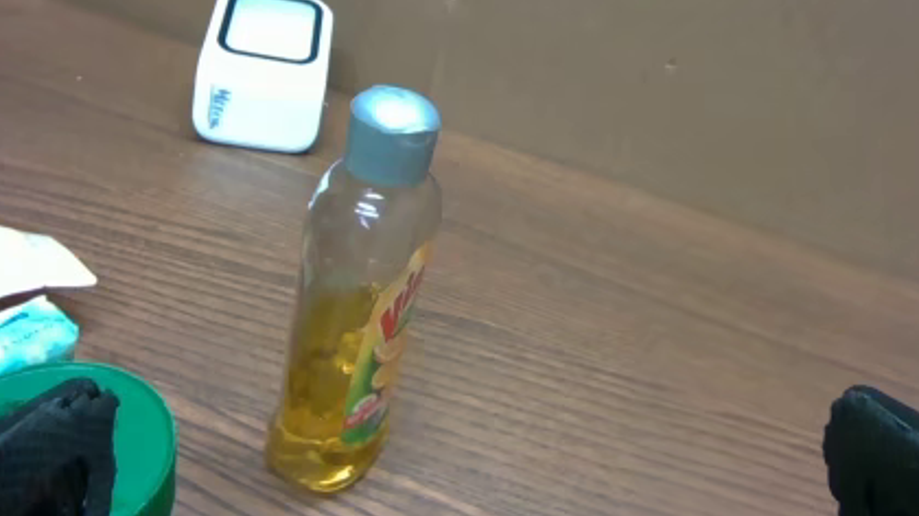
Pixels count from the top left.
**Question:** Is the arm lined up on the bottle seen at (375, 204), give or take 20 mm?
**Answer:** no

**Question:** Figure out the distance from the fingertips to the green-lidded jar seen at (147, 436). Use millimeters. No need to be exact.
**Answer:** 143 mm from the fingertips.

**Question:** tcp to the bottle seen at (375, 204) along the approach axis, how far
Use millimeters. No need to be exact.
**Answer:** That'd be 139 mm.

